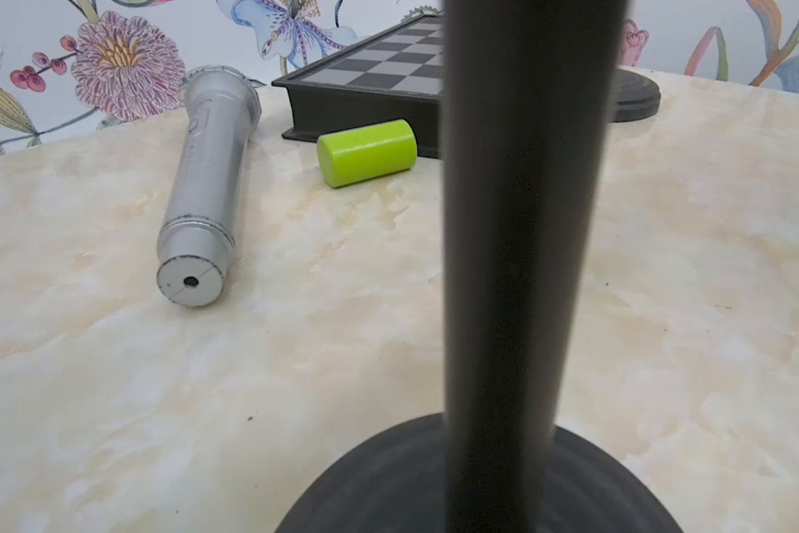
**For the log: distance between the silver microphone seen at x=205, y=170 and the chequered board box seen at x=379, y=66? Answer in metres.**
The distance is about 0.192m.

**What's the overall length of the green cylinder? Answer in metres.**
That's around 0.063m.

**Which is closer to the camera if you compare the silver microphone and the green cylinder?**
The silver microphone, I think.

